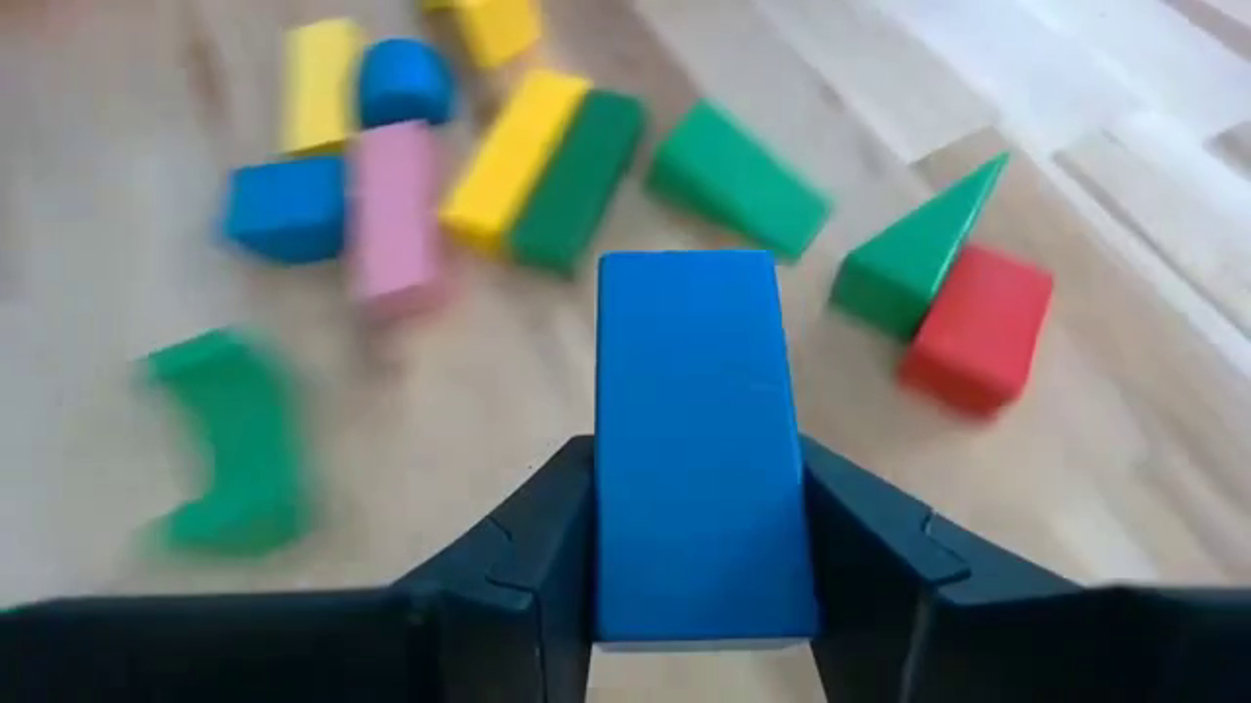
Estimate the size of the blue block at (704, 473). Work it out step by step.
True span ≈ 5.9 cm
Endpoints: (700, 253), (708, 639)
Span in the image = √((708 − 700)² + (639 − 253)²) = 386 px
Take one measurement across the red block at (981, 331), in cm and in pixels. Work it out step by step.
True span ≈ 2.9 cm
Endpoints: (932, 307), (1032, 357)
Span in the image = √((1032 − 932)² + (357 − 307)²) = 112 px
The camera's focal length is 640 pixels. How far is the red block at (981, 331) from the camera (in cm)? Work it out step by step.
Distance from the camera = focal length × true span / span in the image = 640 × 2.9 / 112 = 16.6 cm
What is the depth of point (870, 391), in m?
0.192
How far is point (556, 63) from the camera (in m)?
0.264
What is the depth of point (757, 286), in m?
0.103
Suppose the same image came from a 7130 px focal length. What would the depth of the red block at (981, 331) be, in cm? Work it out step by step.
Distance from the camera = focal length × true span / span in the image = 7130 × 2.9 / 112 = 184.6 cm
